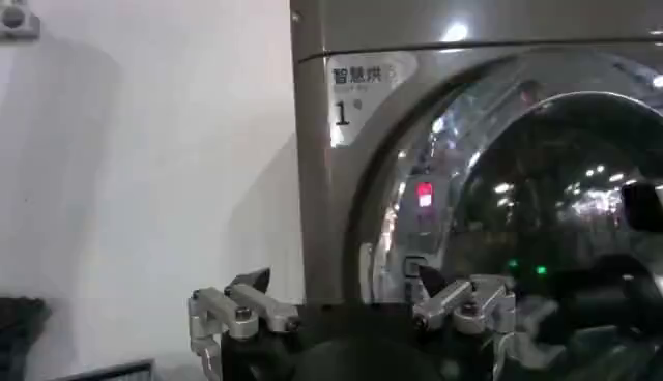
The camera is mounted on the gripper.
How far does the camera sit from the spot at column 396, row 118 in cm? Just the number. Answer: 45.8
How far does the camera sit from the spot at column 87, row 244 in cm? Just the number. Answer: 113.9
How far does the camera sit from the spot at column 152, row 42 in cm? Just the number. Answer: 120.6
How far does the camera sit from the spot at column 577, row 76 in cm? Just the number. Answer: 43.8
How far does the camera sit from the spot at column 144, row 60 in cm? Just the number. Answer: 120.0
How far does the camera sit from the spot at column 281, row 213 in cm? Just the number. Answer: 115.7
